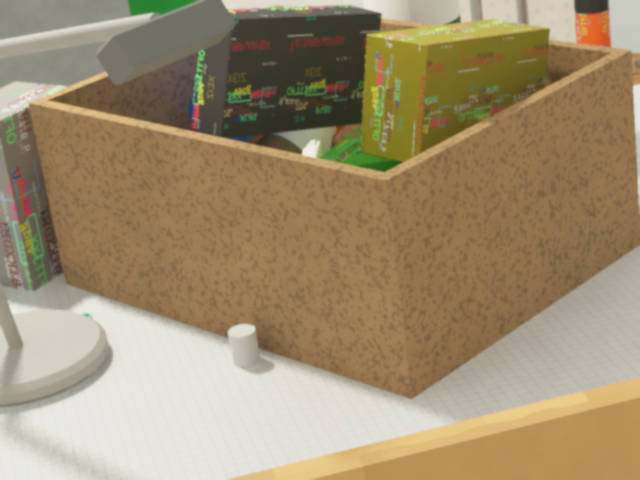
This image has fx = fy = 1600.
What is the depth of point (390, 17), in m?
1.450
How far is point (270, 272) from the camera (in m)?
1.204
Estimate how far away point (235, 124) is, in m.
1.249
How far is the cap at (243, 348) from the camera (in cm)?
118.1
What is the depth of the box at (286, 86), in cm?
127.7
